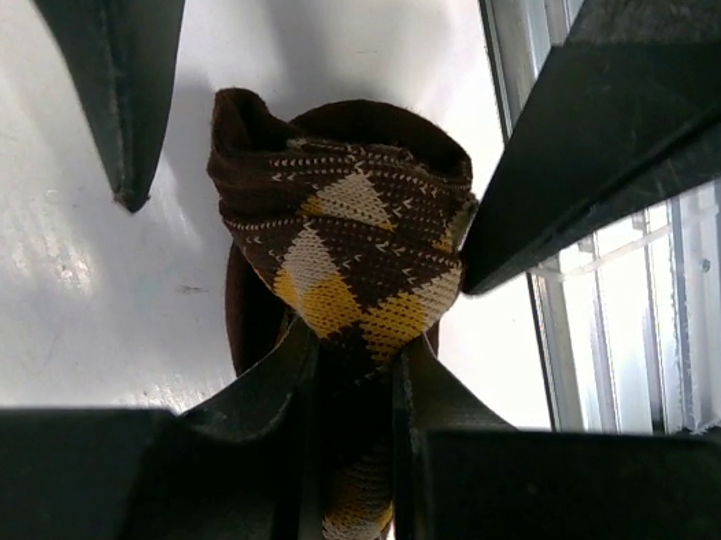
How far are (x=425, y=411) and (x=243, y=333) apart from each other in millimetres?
81

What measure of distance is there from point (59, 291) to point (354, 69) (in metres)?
0.10

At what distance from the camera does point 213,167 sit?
0.12 metres

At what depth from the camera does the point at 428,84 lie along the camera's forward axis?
0.17 metres

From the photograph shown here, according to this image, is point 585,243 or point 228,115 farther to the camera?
point 585,243

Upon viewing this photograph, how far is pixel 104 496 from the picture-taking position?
0.107ft

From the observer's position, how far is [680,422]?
25.3cm

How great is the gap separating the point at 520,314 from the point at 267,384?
0.451 feet

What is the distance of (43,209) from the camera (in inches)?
5.53

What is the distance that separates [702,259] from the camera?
0.23 metres

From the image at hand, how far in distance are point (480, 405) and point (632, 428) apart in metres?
0.20

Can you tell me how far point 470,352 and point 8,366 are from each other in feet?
0.48

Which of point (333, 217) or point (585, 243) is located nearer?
point (333, 217)

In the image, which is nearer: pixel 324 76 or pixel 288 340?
pixel 288 340

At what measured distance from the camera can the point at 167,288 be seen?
6.14 inches

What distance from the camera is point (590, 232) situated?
9.7cm

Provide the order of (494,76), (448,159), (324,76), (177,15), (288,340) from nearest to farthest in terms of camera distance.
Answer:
1. (177,15)
2. (288,340)
3. (448,159)
4. (324,76)
5. (494,76)

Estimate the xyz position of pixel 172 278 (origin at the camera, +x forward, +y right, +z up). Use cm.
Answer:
(15.6, -5.4, -0.2)

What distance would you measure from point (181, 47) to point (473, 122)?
0.312 feet

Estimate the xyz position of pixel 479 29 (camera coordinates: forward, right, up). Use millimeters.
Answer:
(176, 40, 81)

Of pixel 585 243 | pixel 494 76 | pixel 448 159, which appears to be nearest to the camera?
pixel 448 159

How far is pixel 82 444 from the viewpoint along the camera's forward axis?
34 mm

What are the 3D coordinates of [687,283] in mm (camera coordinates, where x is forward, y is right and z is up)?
(233, 147, -6)
